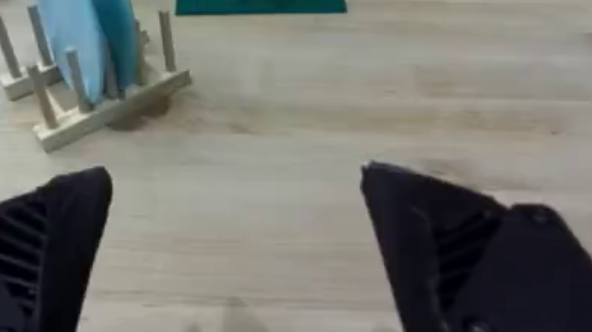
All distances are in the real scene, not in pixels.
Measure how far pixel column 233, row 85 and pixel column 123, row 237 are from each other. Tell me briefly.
159 mm or so.
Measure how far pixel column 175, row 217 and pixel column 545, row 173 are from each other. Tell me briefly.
258 mm or so.
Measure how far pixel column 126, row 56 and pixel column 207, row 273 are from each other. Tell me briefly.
156 mm or so.
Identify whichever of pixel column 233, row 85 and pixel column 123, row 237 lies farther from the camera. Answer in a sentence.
The farther one is pixel column 233, row 85.
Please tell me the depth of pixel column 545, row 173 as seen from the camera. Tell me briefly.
Roughly 409 mm from the viewpoint.
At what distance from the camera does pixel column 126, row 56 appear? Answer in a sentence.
Pixel column 126, row 56 sits about 366 mm away.
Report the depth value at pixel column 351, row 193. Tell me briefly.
Approximately 384 mm.
